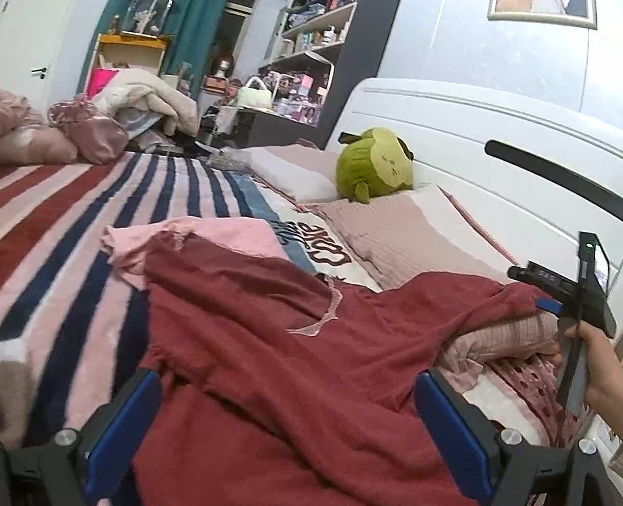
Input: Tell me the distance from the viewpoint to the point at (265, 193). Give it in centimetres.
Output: 98
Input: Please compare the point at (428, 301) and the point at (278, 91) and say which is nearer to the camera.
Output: point at (428, 301)
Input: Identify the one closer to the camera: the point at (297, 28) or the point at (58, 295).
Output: point at (58, 295)
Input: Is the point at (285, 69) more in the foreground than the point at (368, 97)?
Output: Nope.
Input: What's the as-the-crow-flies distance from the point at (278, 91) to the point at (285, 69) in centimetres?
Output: 39
